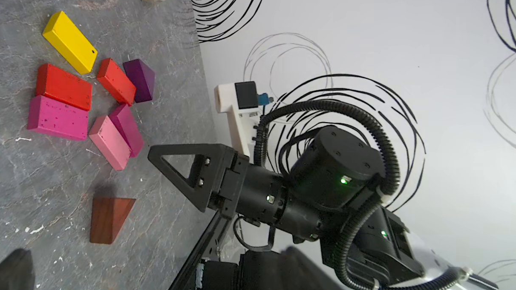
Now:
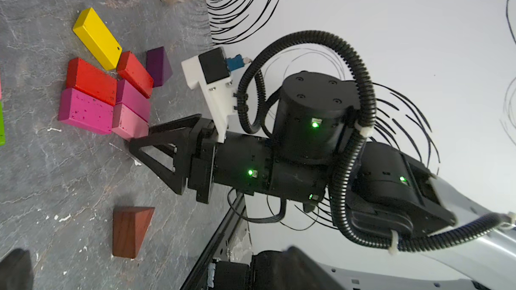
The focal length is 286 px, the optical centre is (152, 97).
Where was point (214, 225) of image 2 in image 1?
[203, 224]
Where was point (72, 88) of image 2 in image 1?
[41, 95]
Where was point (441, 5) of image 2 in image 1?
out of view
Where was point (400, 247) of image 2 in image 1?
moved
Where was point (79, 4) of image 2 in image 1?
[49, 7]
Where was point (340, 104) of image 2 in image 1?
moved
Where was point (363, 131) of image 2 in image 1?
moved
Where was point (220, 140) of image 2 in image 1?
moved
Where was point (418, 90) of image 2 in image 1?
[403, 81]
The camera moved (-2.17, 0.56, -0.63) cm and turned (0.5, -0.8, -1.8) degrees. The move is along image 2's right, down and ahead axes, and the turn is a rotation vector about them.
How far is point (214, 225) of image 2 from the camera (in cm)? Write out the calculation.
In image 1: (203, 224)
Lens distortion: small, but non-square pixels can throw off triangulation
Depth by eye ≈ 56.0 cm
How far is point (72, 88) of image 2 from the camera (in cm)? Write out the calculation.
In image 1: (41, 95)
Lens distortion: small
Without the rotation = (41, 95) rotated by (-0.5, 0.8, 1.8) degrees = (46, 94)
Disparity in x = 46 - 72 = -26 px
Pixels from centre = 46 - 152 = -106 px
Depth = (focal length * move right - pixels from centre * move ahead) / disparity = (286 * (-2.17) - (-106) * (-0.63)) / (-26) = (-620.62 - 66.78) / (-26) = -687.4 / (-26) = 26.4 cm
